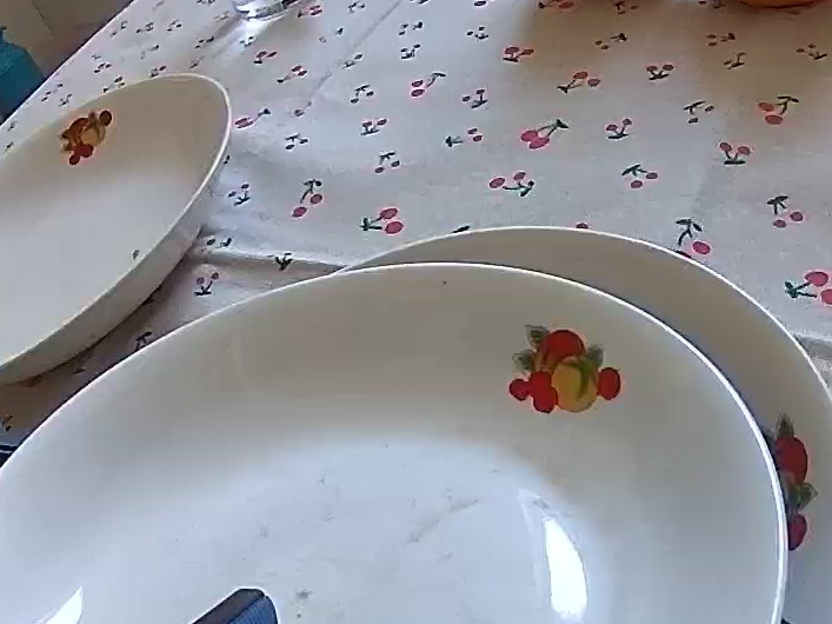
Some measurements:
If the robot picked up the fruit motif at <566, 372>, which way would it have to carry it in the image to reach the large plate at <527, 590>, down or up?
down

Which way along the image's horizontal axis does the fruit motif at <566, 372> need to go to meet the white bowl at <90, 213>? Reply with left or right.
left

Would carrying the white bowl at <90, 213> to the fruit motif at <566, 372> move it farther from the camera or closer to the camera?
closer

Depth from the camera, the white bowl at <90, 213> as reference: is the large plate at <527, 590> farther or closer?
closer

